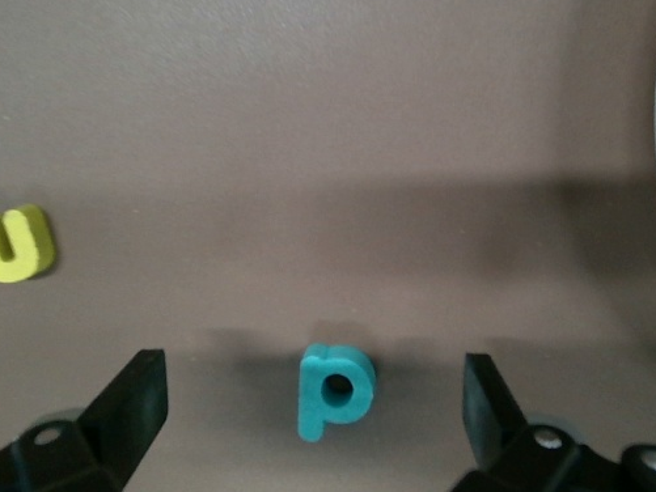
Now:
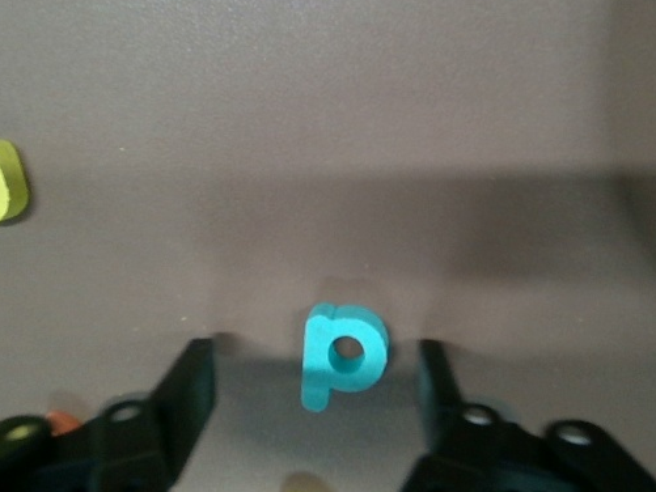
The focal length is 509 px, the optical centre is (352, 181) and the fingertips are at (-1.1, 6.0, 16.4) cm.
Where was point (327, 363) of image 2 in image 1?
[321, 398]
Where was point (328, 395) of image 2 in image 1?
[322, 427]
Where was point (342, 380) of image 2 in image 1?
[334, 413]
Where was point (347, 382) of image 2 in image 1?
[339, 415]
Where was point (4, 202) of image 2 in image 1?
[34, 260]
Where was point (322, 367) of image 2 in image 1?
[316, 402]
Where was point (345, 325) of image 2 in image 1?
[335, 364]
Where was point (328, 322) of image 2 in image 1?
[320, 362]
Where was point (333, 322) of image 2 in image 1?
[325, 362]
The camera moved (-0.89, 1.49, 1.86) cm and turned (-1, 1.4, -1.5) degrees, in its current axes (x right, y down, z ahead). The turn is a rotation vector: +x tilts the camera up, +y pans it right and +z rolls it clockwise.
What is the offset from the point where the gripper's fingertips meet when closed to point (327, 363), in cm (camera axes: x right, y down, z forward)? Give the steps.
Same point in image 1: (321, 398)
Lens distortion: small
Corrected for the turn = (321, 398) rotated by (1, -1.4, 1.5) degrees = (303, 387)
Parallax in x = 303 - 327 = -24 px
Pixels from centre = 303 - 352 = -49 px
Depth = (focal length * move right - pixels from centre * move ahead) / parallax = (509 * (-0.89) - (-49) * 1.86) / (-24) = (-453.01 - (-91.14)) / (-24) = -361.87 / (-24) = 15.1 cm
Right of the camera = (x - centre x) * depth / focal length = (327 - 352) * 15.1 / 509 = -0.7 cm
Down from the camera = (y - centre y) * depth / focal length = (363 - 181) * 15.1 / 509 = 5.4 cm
From the fingertips = (right, down, depth) - fingertips = (-0.7, 5.4, 15.1) - (-1.1, 6.0, 16.4) = (0.4, -0.6, -1.3) cm
Between the fingers? yes
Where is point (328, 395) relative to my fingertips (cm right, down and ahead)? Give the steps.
Same point in image 1: (322, 427)
Lens distortion: small
Corrected for the turn = (322, 427) rotated by (1, -1.4, 1.5) degrees = (304, 416)
Parallax in x = 304 - 328 = -24 px
Pixels from centre = 304 - 352 = -48 px
Depth = (focal length * move right - pixels from centre * move ahead) / parallax = (509 * (-0.89) - (-48) * 1.86) / (-24) = (-453.01 - (-89.28)) / (-24) = -363.73 / (-24) = 15.2 cm
Right of the camera = (x - centre x) * depth / focal length = (328 - 352) * 15.2 / 509 = -0.7 cm
Down from the camera = (y - centre y) * depth / focal length = (395 - 181) * 15.2 / 509 = 6.4 cm
From the fingertips = (right, down, depth) - fingertips = (-0.7, 6.4, 15.2) - (-1.1, 6.0, 16.4) = (0.4, 0.4, -1.2) cm
Between the fingers? yes
